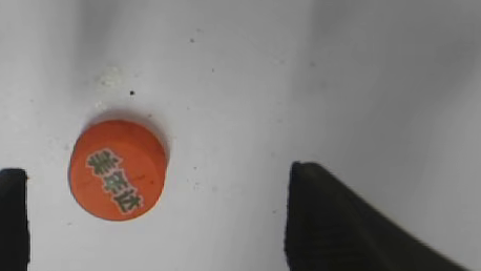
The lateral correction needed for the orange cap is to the left.
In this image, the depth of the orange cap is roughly 14.1 cm.
